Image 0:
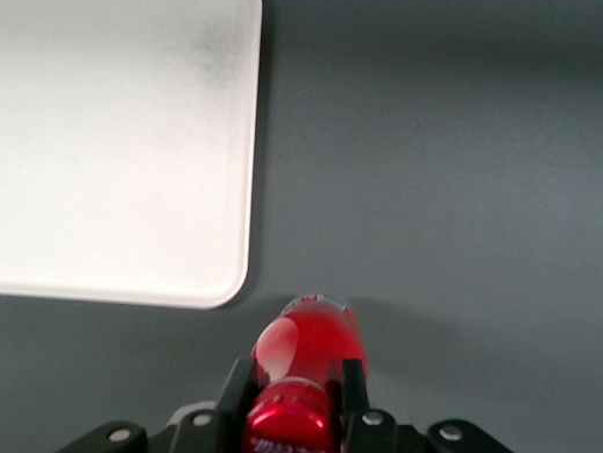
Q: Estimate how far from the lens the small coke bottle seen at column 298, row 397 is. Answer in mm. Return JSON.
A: {"answer_mm": 124}
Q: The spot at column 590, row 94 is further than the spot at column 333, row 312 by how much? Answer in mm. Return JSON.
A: {"answer_mm": 120}
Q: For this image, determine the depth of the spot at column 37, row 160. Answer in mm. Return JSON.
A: {"answer_mm": 372}
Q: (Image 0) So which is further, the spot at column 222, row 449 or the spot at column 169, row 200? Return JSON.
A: {"answer": "spot at column 169, row 200"}
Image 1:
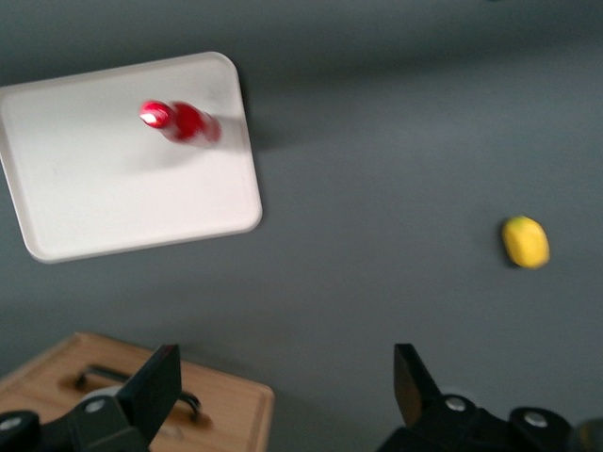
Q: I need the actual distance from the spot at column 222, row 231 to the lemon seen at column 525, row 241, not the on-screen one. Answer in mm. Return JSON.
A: {"answer_mm": 461}
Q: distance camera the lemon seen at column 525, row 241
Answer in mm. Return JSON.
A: {"answer_mm": 536}
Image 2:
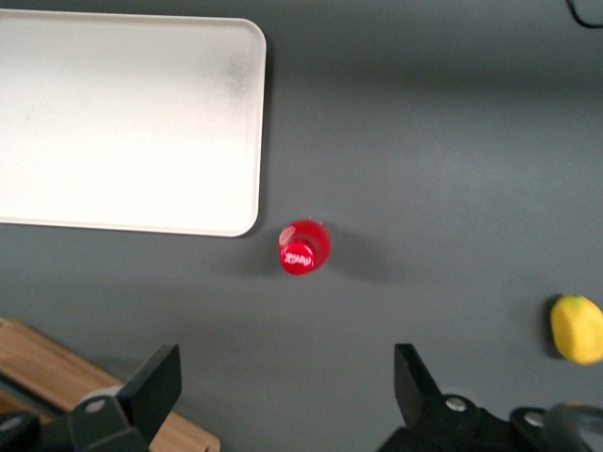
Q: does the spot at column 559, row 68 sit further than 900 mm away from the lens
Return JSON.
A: {"answer": false}
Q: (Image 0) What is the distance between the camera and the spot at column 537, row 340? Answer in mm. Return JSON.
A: {"answer_mm": 341}
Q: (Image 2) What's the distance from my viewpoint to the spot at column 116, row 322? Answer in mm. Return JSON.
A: {"answer_mm": 479}
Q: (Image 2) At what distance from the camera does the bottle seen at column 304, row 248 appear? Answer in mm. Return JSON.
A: {"answer_mm": 281}
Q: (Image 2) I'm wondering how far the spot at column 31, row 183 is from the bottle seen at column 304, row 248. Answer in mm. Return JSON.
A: {"answer_mm": 411}
